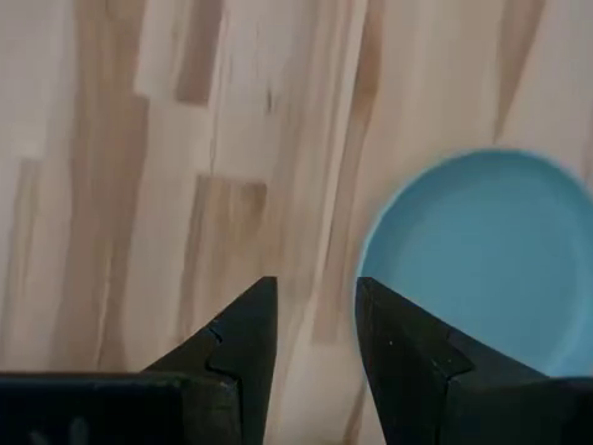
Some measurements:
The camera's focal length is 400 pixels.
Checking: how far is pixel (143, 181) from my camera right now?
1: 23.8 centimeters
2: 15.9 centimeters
1
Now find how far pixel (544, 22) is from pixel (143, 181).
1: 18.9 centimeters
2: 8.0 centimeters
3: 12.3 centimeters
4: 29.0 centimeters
4
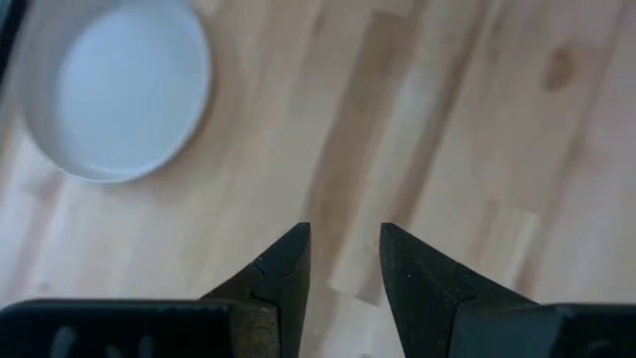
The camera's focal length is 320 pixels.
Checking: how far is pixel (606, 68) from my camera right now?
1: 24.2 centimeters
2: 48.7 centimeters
1
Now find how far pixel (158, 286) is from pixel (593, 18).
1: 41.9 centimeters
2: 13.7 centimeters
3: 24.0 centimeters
1
